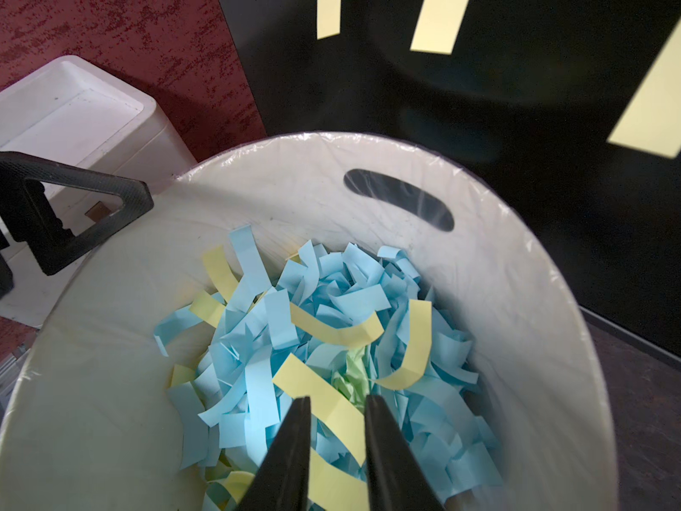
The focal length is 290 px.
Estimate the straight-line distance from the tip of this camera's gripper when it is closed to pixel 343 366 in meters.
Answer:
0.102

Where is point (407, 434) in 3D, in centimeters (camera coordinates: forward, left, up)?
(18.1, -4.1, -10.4)

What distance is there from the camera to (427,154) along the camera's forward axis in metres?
0.172

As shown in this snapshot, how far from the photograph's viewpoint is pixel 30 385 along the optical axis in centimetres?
13.8

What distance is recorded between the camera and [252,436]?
191 millimetres

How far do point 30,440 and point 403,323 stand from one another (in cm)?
21.0

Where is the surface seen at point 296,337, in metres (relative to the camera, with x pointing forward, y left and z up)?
(0.213, 0.033, -0.056)

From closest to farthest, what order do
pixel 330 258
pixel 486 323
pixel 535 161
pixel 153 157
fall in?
pixel 535 161 < pixel 486 323 < pixel 330 258 < pixel 153 157

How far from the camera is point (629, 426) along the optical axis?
0.337 metres

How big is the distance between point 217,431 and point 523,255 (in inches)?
9.19

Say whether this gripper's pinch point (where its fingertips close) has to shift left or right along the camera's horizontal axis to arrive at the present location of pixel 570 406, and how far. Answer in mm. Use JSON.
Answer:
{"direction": "right", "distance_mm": 94}

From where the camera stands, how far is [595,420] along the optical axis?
105mm

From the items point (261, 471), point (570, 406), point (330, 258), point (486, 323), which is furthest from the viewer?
point (330, 258)

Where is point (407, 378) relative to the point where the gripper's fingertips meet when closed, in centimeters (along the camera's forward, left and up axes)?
(8.6, -4.3, -2.3)

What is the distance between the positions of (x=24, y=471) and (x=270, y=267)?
19.0 centimetres

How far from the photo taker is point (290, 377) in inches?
6.93

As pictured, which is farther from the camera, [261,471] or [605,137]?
[605,137]

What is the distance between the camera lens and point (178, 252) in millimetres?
217

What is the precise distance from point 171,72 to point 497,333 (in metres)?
0.624

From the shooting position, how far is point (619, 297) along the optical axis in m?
0.203

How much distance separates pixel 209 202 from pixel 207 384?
133 millimetres

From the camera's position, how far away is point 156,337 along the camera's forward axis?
0.215 metres

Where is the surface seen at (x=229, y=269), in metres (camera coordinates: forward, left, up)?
(0.263, 0.103, -0.012)

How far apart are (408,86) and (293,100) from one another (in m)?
0.125

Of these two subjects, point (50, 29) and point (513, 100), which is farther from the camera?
point (50, 29)

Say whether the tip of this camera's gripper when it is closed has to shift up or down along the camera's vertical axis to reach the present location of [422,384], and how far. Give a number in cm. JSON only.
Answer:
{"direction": "down", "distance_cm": 2.5}

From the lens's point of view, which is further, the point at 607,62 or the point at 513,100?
the point at 513,100
